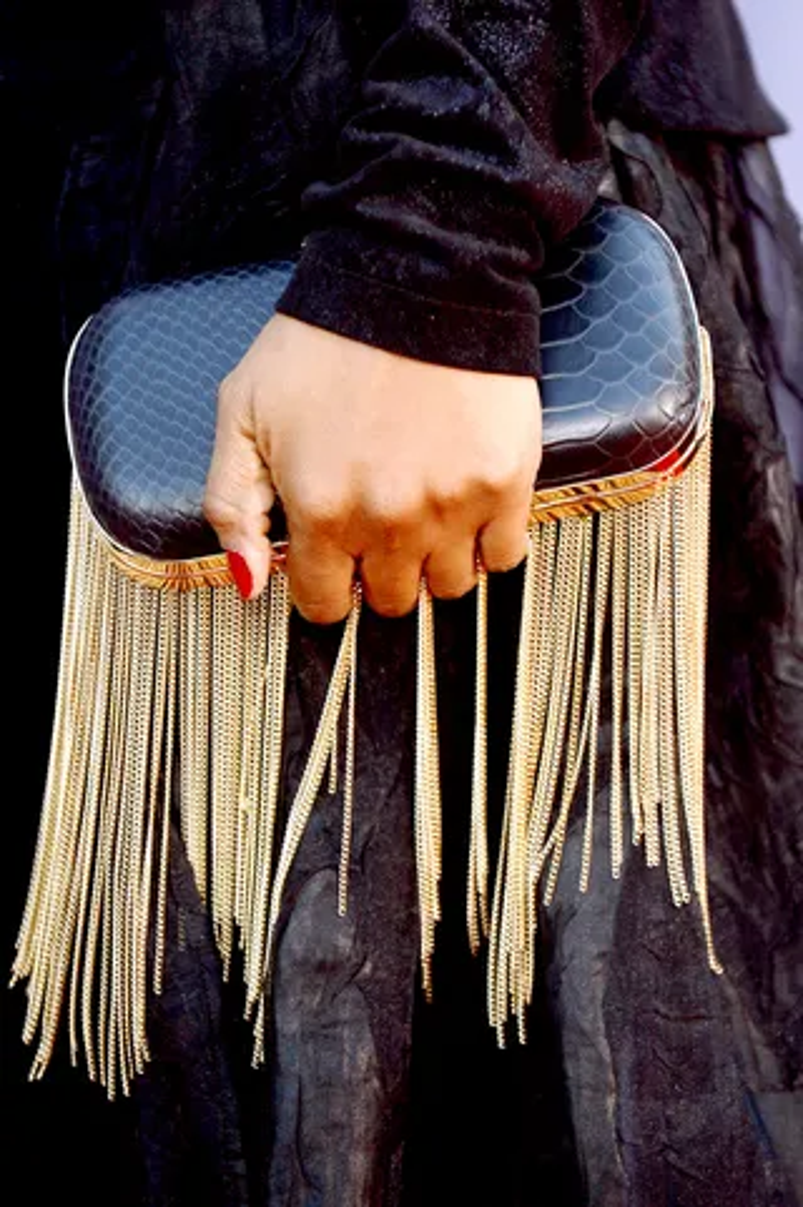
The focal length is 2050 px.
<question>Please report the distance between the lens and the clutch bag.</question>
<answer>Approximately 60.8 centimeters.</answer>
